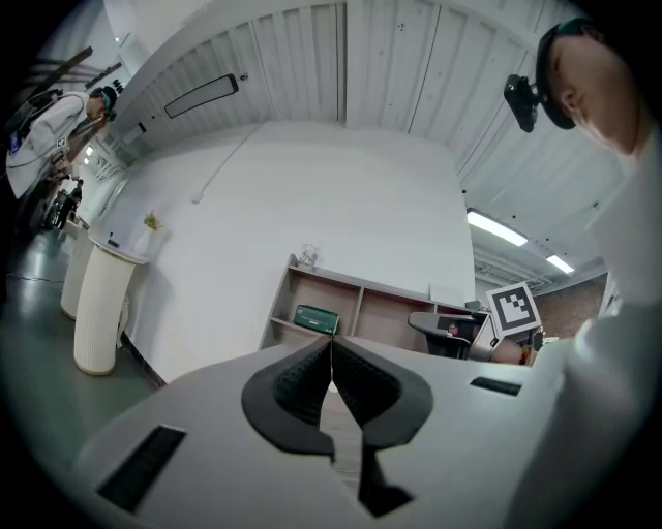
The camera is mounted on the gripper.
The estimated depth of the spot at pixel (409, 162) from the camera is 40 inches.
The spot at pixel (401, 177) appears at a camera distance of 38 inches.
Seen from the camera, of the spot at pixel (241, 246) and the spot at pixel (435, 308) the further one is the spot at pixel (241, 246).
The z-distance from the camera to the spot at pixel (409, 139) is 46 inches.
